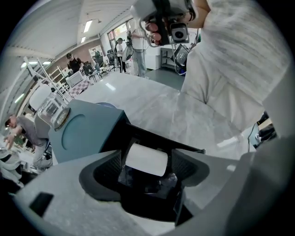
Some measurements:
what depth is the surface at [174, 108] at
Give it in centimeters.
25.6 centimeters.

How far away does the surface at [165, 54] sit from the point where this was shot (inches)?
82.9 inches.

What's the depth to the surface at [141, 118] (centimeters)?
23.9 centimeters.

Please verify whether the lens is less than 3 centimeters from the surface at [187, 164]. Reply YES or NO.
NO.

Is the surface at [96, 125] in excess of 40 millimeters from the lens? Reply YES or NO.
YES.

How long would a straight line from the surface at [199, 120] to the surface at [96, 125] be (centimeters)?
30.0 centimeters.

